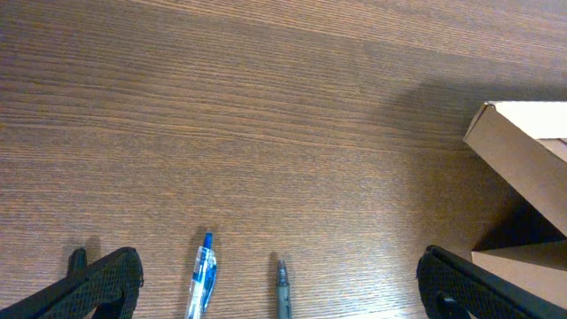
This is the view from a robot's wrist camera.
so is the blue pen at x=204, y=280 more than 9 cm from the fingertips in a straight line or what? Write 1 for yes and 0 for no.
1
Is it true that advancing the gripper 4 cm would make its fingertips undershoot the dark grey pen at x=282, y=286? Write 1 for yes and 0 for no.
1
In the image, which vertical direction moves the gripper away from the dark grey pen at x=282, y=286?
up
